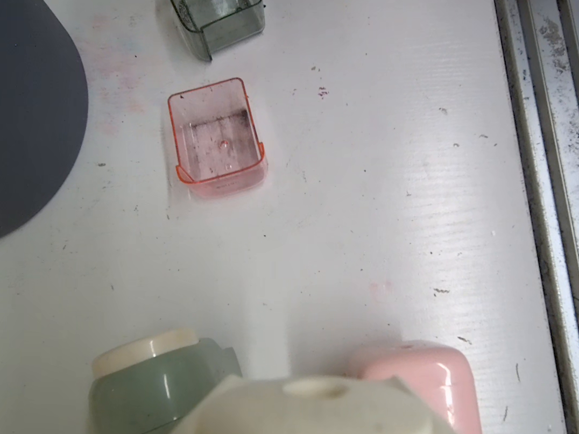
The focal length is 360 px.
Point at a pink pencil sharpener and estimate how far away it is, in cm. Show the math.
Pixel: (221, 159)
Edges: (200, 87), (229, 193)
Size in the image = √((229 − 200)² + (193 − 87)²) = 110 px
Real size ≈ 7.8 cm
Depth = focal length × real size / size in the image = 360 × 7.8 / 110 = 25.5 cm
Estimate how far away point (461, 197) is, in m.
0.250
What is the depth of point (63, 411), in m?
0.230
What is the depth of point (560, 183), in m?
0.252
